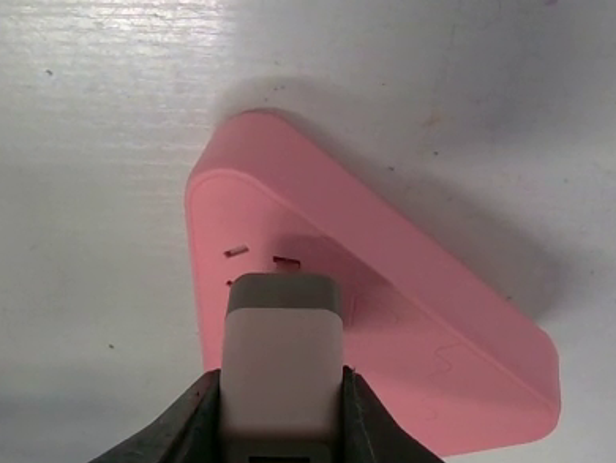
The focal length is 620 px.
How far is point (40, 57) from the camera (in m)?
0.164
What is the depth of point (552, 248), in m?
0.207
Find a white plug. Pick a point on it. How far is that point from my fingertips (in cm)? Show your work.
Where the fingertips would meet: pixel (282, 387), depth ≈ 14.9 cm
White plug: pixel (283, 353), depth ≈ 13.4 cm
Forward = object depth - fingertip depth = 13.4 - 14.9 = -1.5 cm
Right of the fingertips ≈ 0.1 cm
Down from the fingertips ≈ -0.9 cm
Straight-line distance = √(forward² + right² + down²) = √((-1.5)² + 0.1² + (-0.9)²) = 1.8 cm
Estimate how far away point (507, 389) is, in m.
0.184
